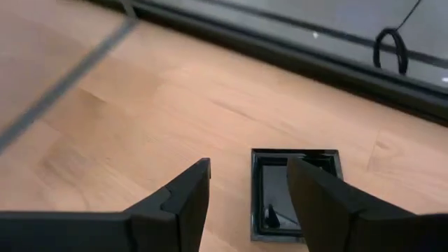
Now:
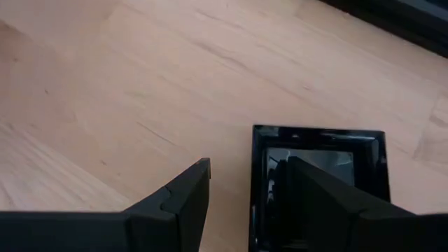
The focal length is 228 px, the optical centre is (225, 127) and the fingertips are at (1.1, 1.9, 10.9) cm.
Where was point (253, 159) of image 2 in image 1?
[252, 172]
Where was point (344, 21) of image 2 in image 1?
[312, 85]
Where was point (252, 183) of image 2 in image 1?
[252, 190]
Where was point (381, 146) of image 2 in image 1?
[339, 160]
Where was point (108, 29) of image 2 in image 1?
[158, 96]
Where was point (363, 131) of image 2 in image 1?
[325, 150]
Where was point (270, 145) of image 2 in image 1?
[264, 164]
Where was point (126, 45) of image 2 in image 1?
[169, 105]
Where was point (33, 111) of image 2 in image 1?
[108, 149]
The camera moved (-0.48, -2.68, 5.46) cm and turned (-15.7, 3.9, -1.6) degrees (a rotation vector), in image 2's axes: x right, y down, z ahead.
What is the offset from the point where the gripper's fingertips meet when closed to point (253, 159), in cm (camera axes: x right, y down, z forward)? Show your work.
Match in image 1: (252, 172)
Lens distortion: small
With the camera's turn undone = (252, 172) rotated by (15.7, -3.9, 1.6) degrees = (236, 109)
Shift in y = 109 - 159 = -50 px
Pixels from centre = 109 - 127 = -18 px
Depth = (focal length · move down - pixels from centre · move ahead) / shift = (228 · (-2.68) - (-18) · 5.46) / (-50) = (-611.04 - (-98.28)) / (-50) = -512.76 / (-50) = 10.3 cm
Right of the camera = (x - centre x) · depth / focal length = (253 - 225) · 10.3 / 228 = 1.3 cm
Down from the camera = (y - centre y) · depth / focal length = (159 - 127) · 10.3 / 228 = 1.4 cm
Offset = (right, down, depth) - fingertips = (1.3, 1.4, 10.3) - (1.1, 1.9, 10.9) = (0.2, -0.5, -0.6) cm
Between the fingers? yes
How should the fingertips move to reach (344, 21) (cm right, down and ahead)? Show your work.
Match in image 1: (312, 85)
Lens distortion: small
With the camera's turn undone = (312, 85) rotated by (15.7, -3.9, 1.6) degrees = (304, 20)
Shift in x = 304 - 344 = -40 px
Pixels from centre = 304 - 225 = 79 px
Depth = (focal length · move right - pixels from centre · move ahead) / shift = (228 · (-0.48) - 79 · 5.46) / (-40) = (-109.44 - 431.34) / (-40) = -540.78 / (-40) = 13.5 cm
Right of the camera ≈ 7.2 cm
Down from the camera ≈ -6.4 cm
Offset = (right, down, depth) - fingertips = (7.2, -6.4, 13.5) - (1.1, 1.9, 10.9) = (6.1, -8.3, 2.6) cm
Between the fingers? no
